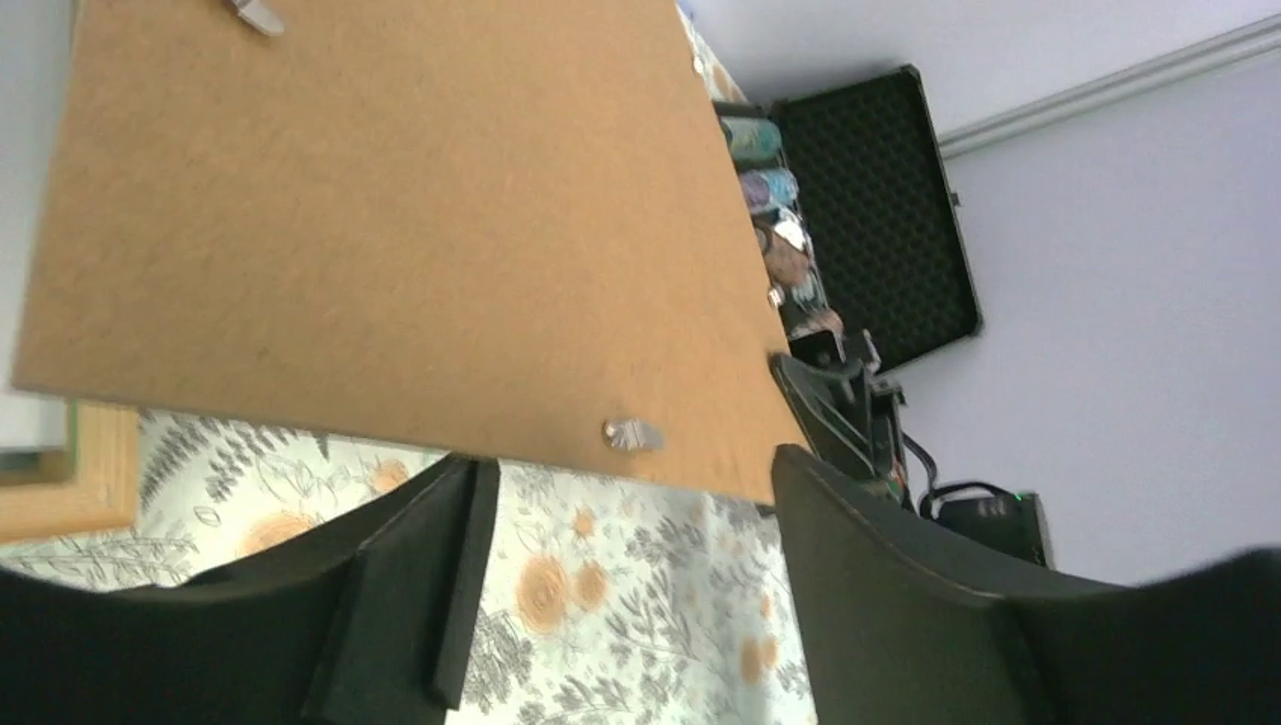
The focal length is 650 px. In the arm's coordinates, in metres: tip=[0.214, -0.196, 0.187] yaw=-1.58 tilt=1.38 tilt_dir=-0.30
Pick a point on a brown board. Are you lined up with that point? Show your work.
Brown board: at (398, 237)
Spot straight below the gripper: (582, 459)
Gap right in the picture ≈ -0.053 m
Gap up in the picture ≈ 0.037 m
Picture right, in the arm's axes = (cos(yaw), sin(yaw)) = (cos(-1.58), sin(-1.58)) = (-0.009, -1.000)
Picture up, in the arm's axes = (-sin(yaw), cos(yaw)) = (1.000, -0.009)
Move = gap right × picture right + gap up × picture up = -0.053 × (-0.009, -1.000) + 0.037 × (1.000, -0.009) = (0.037, 0.053) m
Target = tip + move = (0.214, -0.196) + (0.037, 0.053) = (0.251, -0.143) m
Distance to move = √(0.037² + 0.053²) = 0.065 m
Lined up (within 0.02 m)? 0.065 ≥ 0.02, so no
